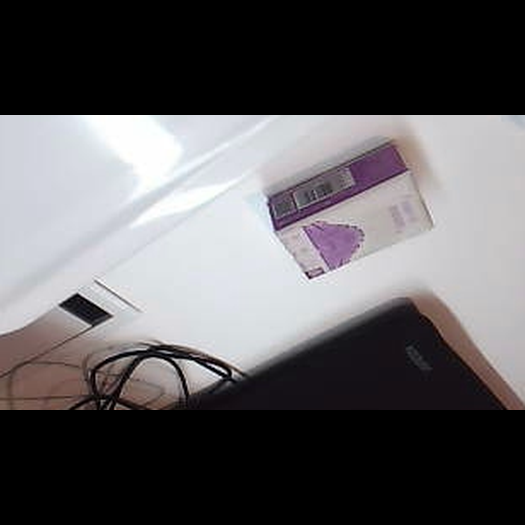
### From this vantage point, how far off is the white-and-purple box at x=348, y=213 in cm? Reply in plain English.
The white-and-purple box at x=348, y=213 is at a depth of 40 centimetres.

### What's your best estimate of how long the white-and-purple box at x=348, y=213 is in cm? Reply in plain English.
Physically, the white-and-purple box at x=348, y=213 is about 8 centimetres in length.

